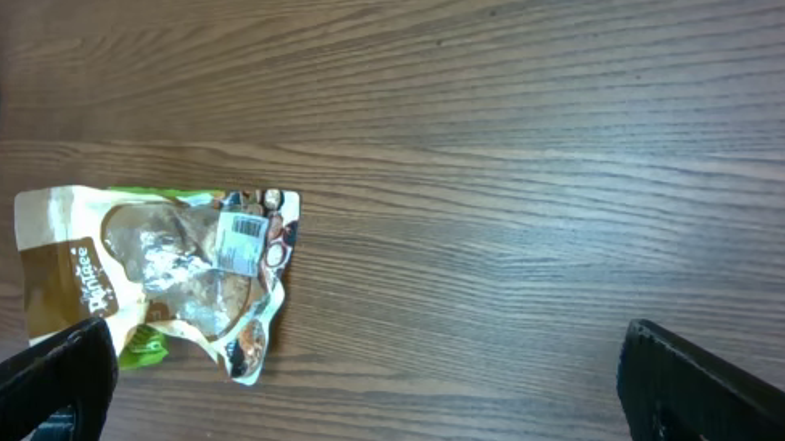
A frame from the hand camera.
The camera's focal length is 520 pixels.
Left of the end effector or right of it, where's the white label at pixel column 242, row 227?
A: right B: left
B
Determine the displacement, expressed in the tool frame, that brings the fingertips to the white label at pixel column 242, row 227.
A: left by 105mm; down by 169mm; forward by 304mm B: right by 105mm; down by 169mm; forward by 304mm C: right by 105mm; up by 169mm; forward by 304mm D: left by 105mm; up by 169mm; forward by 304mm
A
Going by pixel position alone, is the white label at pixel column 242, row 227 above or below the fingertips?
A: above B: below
A
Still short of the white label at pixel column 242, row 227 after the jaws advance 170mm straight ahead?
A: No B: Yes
B
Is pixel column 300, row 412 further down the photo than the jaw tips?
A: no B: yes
B
